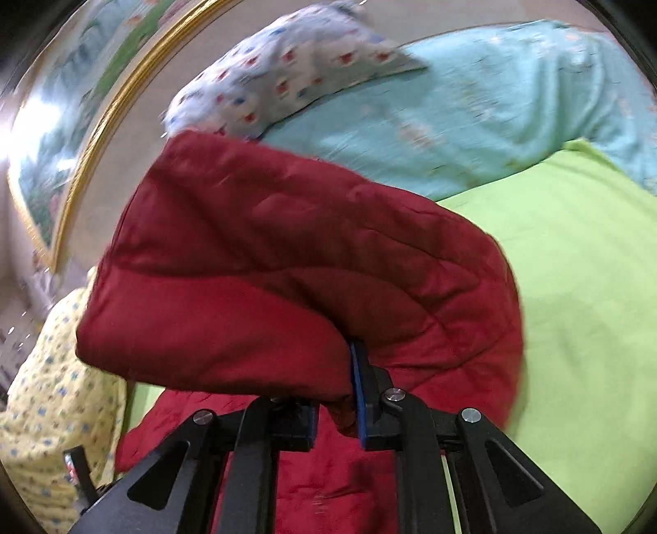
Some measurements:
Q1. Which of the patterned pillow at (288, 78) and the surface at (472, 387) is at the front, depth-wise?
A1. The surface at (472, 387).

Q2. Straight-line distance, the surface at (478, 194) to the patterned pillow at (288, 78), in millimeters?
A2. ~408 mm.

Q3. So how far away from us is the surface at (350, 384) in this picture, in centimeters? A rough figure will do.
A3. ~9 cm.

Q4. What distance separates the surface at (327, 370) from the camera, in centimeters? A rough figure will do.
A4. ~8 cm.

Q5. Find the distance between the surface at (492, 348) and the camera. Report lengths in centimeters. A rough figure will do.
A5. ~13 cm.

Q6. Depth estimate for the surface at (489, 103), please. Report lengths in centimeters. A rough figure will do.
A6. ~33 cm.

